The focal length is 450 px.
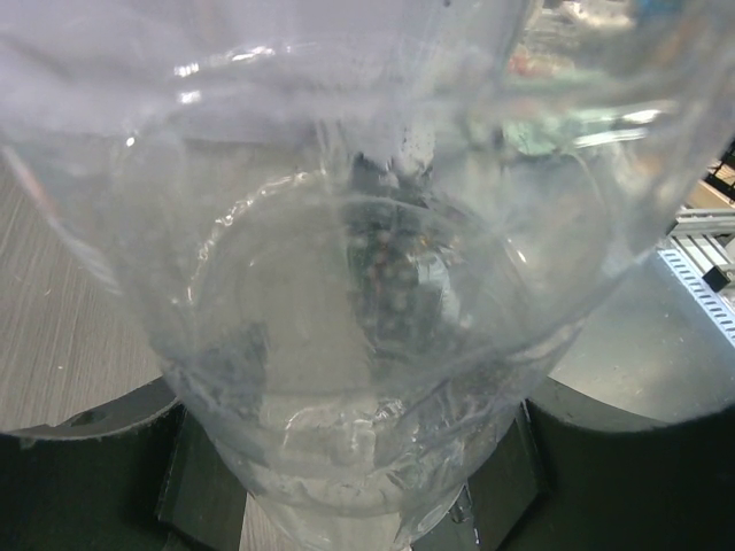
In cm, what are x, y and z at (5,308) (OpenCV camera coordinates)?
(-36.4, 3.0, 44.6)

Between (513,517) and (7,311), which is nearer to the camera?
(513,517)

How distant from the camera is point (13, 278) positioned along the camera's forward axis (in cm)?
46.8

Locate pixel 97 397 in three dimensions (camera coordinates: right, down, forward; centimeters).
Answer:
(-24.5, 10.8, 40.3)

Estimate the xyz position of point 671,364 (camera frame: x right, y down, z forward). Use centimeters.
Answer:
(35.8, 10.2, 52.8)

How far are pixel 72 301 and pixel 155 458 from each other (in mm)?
480

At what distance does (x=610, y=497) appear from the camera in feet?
0.19

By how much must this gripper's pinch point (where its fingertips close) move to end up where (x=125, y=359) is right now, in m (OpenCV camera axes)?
(-0.230, 0.060, 0.281)

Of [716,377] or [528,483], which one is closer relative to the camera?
[528,483]

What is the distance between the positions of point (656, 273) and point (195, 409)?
0.70 metres

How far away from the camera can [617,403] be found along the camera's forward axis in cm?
47.9

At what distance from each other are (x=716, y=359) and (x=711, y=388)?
0.05 meters

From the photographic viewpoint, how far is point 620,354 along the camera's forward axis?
1.728 ft

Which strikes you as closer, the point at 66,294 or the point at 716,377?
the point at 66,294

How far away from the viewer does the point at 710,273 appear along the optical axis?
2.087 ft

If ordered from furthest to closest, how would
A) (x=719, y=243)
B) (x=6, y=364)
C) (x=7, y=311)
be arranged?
(x=719, y=243), (x=7, y=311), (x=6, y=364)

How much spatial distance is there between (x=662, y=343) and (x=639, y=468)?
60.0cm

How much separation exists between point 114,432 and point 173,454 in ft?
0.06

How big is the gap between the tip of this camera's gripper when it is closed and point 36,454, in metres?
0.11

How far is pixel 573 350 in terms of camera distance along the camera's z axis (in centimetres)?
51.9

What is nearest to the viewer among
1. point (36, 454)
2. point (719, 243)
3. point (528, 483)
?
point (36, 454)

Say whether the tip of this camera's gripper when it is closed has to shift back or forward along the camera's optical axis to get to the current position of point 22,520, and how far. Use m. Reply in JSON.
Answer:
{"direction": "back", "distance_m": 0.103}

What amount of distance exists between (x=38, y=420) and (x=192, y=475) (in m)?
0.40

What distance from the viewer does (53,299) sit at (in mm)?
461

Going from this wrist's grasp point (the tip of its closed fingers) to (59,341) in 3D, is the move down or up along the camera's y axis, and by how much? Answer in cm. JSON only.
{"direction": "down", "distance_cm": 4.3}

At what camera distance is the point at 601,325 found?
1.809ft

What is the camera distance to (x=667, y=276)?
0.63m
